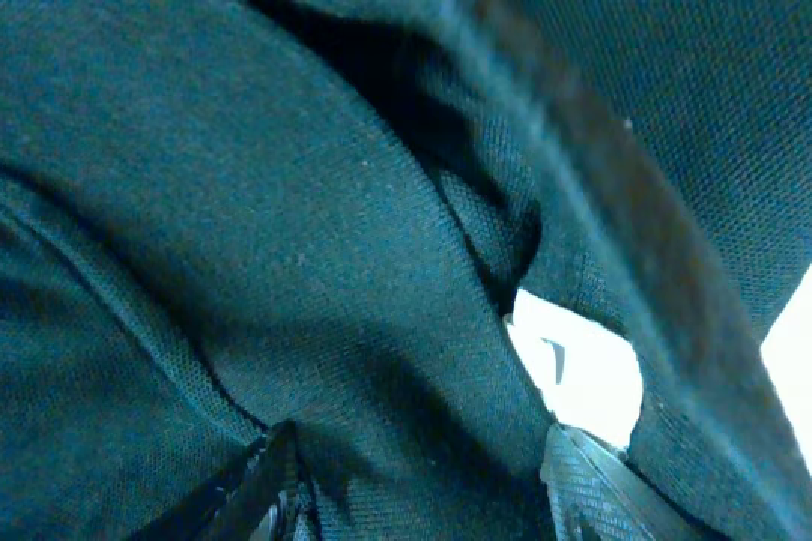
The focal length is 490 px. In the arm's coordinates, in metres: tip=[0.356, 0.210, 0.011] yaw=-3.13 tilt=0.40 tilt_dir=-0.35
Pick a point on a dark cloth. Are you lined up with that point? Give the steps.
Dark cloth: pixel (263, 212)
Spot straight below the gripper: (436, 442)
Gap right in the picture ≈ -0.042 m
Gap up in the picture ≈ 0.042 m
Picture right, in the arm's axes = (cos(yaw), sin(yaw)) = (cos(-3.13), sin(-3.13)) = (-1.000, -0.012)
Picture up, in the arm's axes = (-sin(yaw), cos(yaw)) = (0.012, -1.000)
Move = gap right · picture right + gap up · picture up = -0.042 · (-1.000, -0.012) + 0.042 · (0.012, -1.000) = (0.043, -0.041) m
Target = tip + move = (0.356, 0.210) + (0.043, -0.041) = (0.399, 0.169) m
Length of the move = √(0.043² + (-0.041)²) = 0.059 m
Lined up (within 0.02 m)? 0.059 ≥ 0.02, so no
